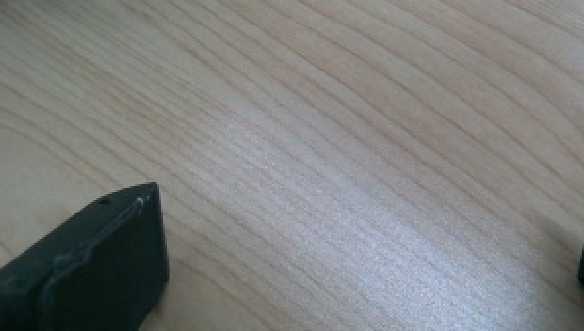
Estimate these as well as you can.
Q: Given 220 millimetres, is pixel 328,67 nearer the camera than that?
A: yes
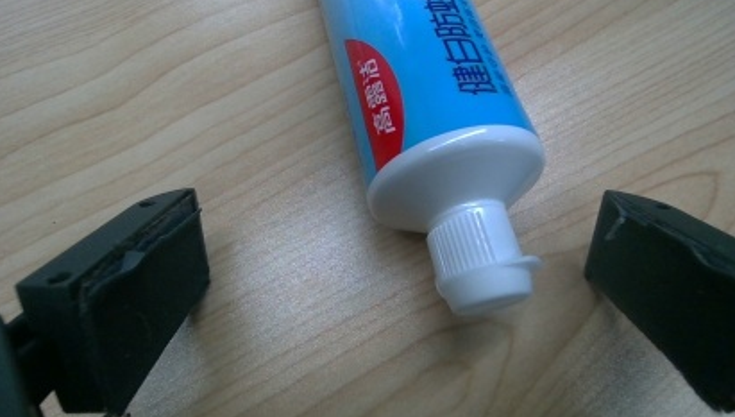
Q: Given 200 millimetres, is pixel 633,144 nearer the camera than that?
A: yes
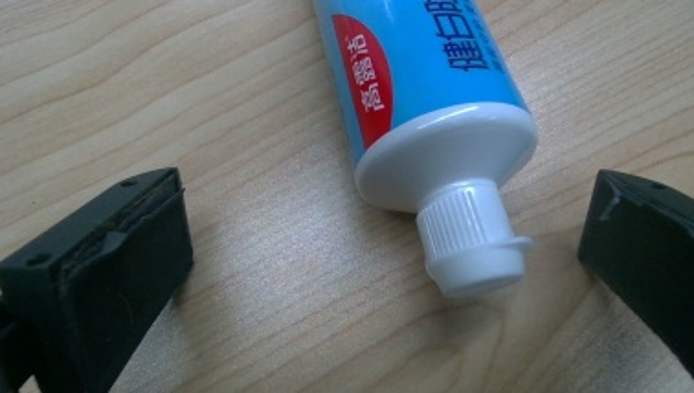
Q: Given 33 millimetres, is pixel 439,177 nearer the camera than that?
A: no
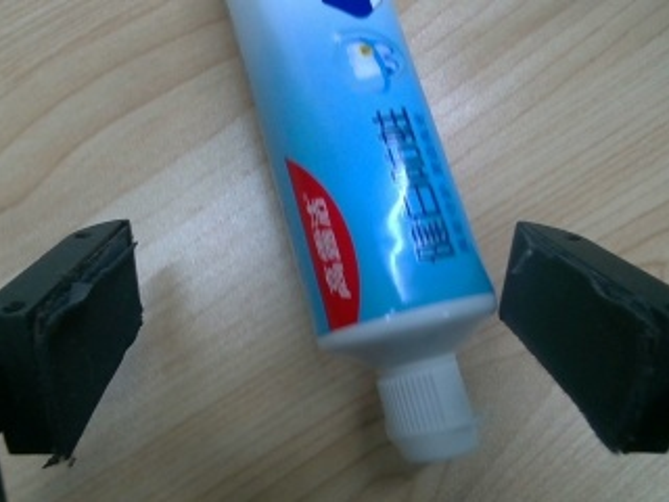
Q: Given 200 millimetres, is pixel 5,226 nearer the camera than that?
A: yes
